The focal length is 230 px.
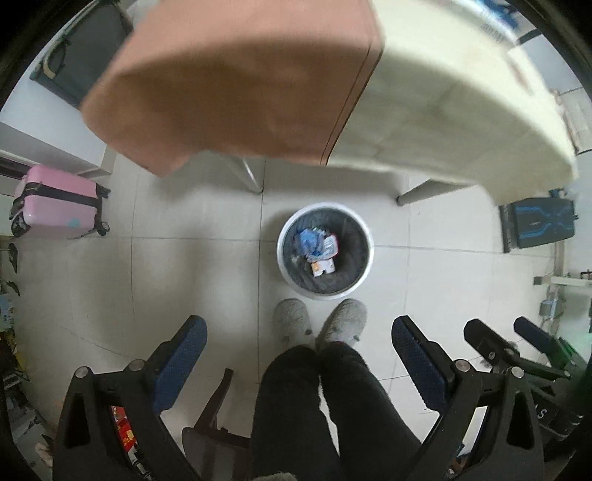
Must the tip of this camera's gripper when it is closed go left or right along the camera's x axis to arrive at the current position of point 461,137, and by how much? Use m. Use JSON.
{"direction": "right", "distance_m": 0.217}

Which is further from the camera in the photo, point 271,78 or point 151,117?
point 151,117

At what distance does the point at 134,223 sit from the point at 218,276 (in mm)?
460

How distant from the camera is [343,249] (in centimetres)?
70.4

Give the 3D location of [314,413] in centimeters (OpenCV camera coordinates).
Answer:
(3.2, 33.3, 38.1)

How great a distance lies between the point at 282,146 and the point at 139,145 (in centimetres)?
21.1

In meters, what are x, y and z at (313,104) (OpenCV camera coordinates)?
(0.016, -0.158, 0.209)

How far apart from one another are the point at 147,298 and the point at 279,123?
0.888 metres

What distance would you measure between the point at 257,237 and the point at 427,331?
31.99 inches

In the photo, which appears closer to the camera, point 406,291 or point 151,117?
point 151,117

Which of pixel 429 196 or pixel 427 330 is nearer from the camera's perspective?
pixel 429 196

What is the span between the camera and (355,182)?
0.819 m

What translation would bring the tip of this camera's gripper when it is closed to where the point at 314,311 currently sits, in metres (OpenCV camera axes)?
(0.059, 0.185, 0.684)

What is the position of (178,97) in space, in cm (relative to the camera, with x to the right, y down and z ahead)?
(-12.7, -16.3, 17.5)

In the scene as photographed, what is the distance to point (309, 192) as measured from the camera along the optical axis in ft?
2.672

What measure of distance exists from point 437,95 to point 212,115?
9.84 inches

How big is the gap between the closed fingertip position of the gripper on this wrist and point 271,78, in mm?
200

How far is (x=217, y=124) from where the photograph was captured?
23.9 centimetres

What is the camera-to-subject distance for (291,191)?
0.813m

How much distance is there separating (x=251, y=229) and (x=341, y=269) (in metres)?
0.351

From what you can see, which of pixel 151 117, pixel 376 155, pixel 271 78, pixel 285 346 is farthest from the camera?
pixel 285 346

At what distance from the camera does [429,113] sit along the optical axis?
19.2 centimetres

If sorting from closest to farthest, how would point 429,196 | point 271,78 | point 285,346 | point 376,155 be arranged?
point 271,78
point 376,155
point 429,196
point 285,346

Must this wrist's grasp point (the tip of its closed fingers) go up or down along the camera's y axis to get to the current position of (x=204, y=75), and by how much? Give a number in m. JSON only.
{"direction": "up", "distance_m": 0.198}

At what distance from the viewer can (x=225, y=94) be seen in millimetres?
185

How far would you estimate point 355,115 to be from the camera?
0.225 meters

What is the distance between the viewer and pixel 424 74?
0.445ft
